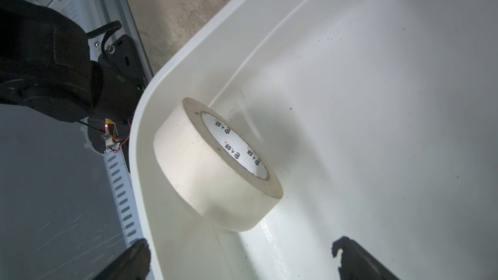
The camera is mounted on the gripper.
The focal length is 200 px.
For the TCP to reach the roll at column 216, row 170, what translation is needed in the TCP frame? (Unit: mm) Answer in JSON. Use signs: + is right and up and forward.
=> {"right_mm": -19, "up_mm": 16, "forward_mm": 41}
